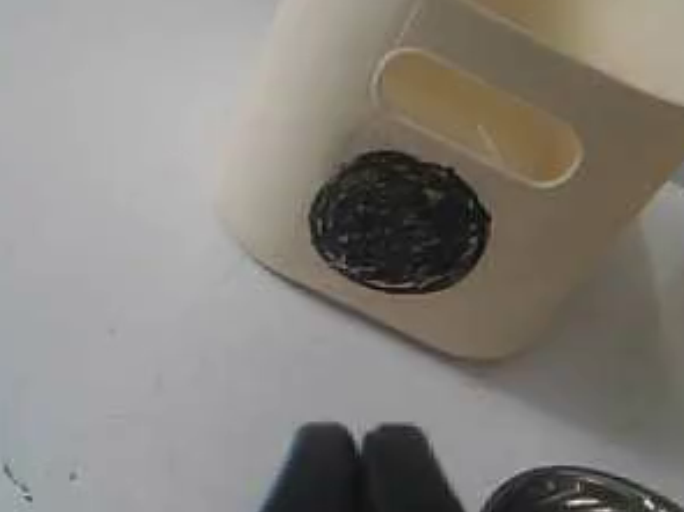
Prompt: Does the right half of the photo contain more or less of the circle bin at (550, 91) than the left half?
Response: More.

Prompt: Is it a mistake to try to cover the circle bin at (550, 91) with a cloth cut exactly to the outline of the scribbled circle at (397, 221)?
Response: Yes.

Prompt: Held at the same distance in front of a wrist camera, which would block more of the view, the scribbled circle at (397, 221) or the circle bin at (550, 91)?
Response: The circle bin.

